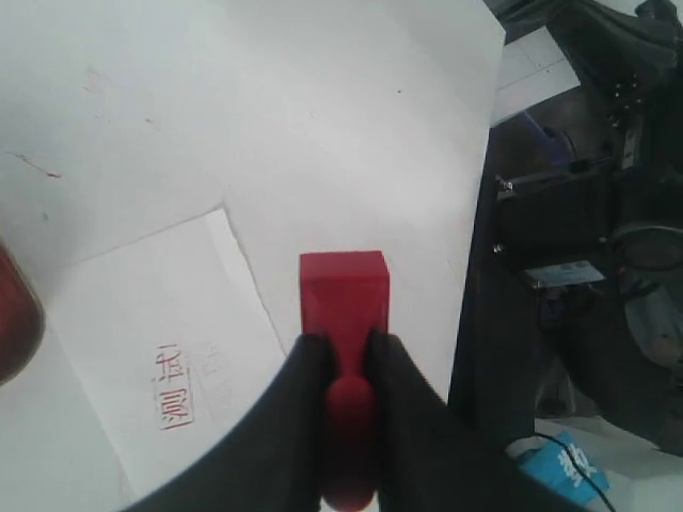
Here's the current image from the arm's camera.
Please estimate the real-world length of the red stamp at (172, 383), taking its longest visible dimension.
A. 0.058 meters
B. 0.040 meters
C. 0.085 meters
B.
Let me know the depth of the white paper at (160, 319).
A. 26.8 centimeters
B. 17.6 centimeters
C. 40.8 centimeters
A.
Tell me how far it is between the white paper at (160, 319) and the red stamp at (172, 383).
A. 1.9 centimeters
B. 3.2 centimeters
B.
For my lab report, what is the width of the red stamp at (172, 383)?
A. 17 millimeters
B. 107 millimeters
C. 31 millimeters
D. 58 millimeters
A.
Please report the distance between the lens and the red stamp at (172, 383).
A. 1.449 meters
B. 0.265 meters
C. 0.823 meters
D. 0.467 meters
B.
